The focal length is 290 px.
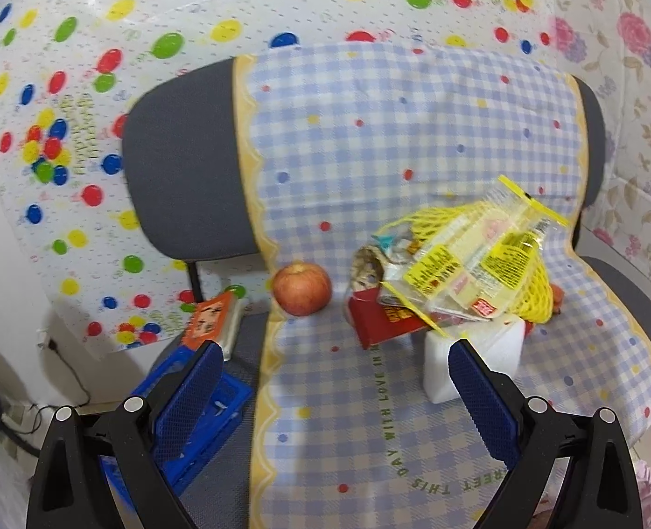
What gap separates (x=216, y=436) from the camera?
23.8 centimetres

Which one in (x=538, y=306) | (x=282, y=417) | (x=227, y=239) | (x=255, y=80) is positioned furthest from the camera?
(x=227, y=239)

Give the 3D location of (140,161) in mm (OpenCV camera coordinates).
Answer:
(-256, -142, 319)

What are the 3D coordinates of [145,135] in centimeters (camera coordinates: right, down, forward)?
(-24.7, -17.6, 30.8)

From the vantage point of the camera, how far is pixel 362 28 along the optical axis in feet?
1.15

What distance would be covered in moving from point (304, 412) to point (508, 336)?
0.22 meters

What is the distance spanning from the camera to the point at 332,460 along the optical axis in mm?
224

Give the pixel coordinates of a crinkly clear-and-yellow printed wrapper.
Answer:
(477, 267)

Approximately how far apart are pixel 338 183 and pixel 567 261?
1.479 feet

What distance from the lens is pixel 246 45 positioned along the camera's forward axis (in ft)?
1.08

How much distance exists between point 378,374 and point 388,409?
4.5cm

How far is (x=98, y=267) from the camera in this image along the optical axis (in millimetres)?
461

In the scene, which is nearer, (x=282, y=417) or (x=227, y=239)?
(x=282, y=417)

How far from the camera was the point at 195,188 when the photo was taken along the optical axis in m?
0.34

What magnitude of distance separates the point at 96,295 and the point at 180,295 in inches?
8.44

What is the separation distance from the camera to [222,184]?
13.47 inches

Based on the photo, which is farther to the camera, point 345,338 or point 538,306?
point 345,338

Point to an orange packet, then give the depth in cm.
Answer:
(210, 322), 36.2 cm

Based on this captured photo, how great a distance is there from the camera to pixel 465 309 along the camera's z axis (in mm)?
224
